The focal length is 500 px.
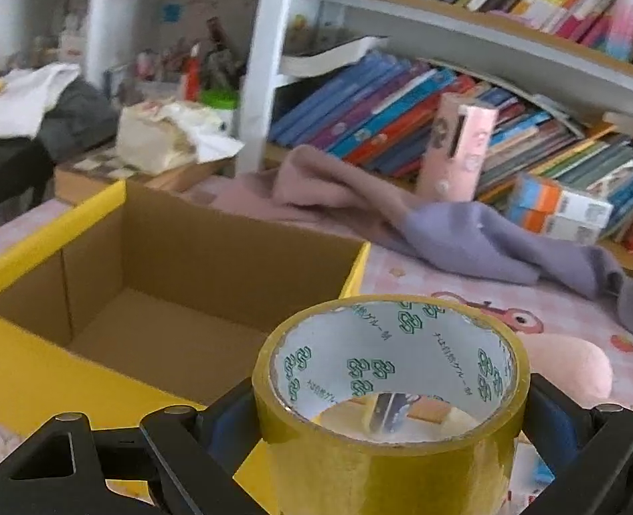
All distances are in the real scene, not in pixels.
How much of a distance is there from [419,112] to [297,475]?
2.278 feet

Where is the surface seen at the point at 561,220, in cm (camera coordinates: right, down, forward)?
(35.6, -5.5, 66.5)

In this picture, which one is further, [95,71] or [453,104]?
[95,71]

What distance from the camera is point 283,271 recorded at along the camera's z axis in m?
0.427

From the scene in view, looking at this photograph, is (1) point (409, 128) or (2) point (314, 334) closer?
(2) point (314, 334)

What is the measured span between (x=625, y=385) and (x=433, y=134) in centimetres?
42.1

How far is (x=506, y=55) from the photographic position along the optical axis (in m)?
0.775

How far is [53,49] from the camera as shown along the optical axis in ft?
3.247

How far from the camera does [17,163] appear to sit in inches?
26.62

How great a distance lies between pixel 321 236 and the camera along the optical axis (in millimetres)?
405

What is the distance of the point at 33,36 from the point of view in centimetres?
106.4

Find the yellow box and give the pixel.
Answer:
[61,337]

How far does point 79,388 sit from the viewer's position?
24.9 cm

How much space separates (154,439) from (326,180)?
23.57 inches

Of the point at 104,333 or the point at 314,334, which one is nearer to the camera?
the point at 314,334

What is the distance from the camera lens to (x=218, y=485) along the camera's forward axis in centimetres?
7.2

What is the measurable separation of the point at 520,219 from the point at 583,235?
10.3cm

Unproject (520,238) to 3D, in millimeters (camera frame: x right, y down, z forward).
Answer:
(267, -26, 618)

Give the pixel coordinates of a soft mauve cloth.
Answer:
[462, 236]
